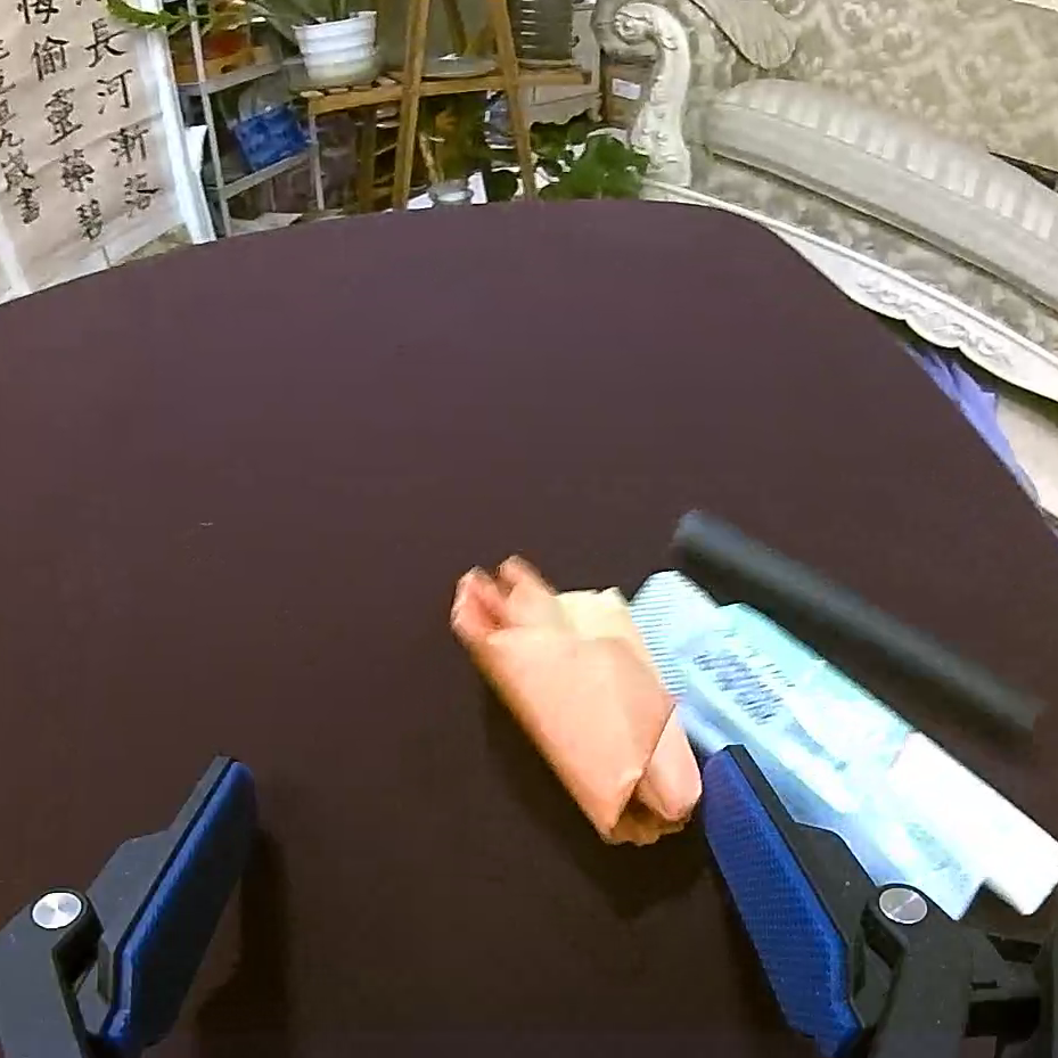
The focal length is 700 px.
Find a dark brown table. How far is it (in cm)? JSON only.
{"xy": [128, 505], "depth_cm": 17.0}
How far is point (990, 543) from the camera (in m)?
0.161
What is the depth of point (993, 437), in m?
1.115
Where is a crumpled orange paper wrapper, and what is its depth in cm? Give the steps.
Position in the image: (572, 698)
Edges: (525, 734), (646, 649)
Apparent size = √((646 − 525)² + (734 − 649)²) = 148 px
Actual size ≈ 2.4 cm
Distance from the camera = focal length × actual size / apparent size = 700 × 2.4 / 148 = 11.4 cm
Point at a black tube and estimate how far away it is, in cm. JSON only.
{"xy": [856, 630], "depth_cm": 13.7}
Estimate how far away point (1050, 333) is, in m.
1.024
